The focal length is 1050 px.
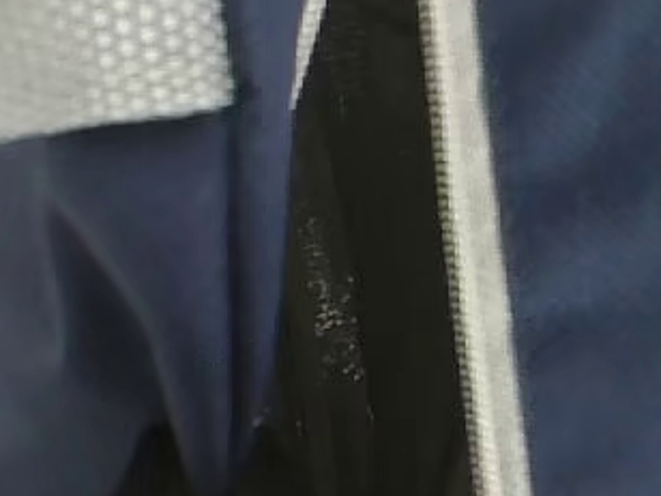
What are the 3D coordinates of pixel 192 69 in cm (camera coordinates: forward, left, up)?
(10.2, 1.3, 1.7)

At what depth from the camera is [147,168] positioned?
10.7 cm

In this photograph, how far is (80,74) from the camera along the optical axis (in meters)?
0.10

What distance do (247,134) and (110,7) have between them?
0.71 inches

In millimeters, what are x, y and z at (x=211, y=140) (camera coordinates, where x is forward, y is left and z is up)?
(105, 12, 11)

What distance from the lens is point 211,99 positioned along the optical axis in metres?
0.10

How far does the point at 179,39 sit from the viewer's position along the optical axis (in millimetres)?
101

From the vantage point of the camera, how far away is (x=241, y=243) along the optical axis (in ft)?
0.35

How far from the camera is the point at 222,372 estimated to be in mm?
106

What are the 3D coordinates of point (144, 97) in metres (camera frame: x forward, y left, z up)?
(0.103, 0.018, 0.015)

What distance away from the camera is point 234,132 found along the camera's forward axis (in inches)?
4.12

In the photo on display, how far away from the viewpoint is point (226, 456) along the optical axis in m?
0.10

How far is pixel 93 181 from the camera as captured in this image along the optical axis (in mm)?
109
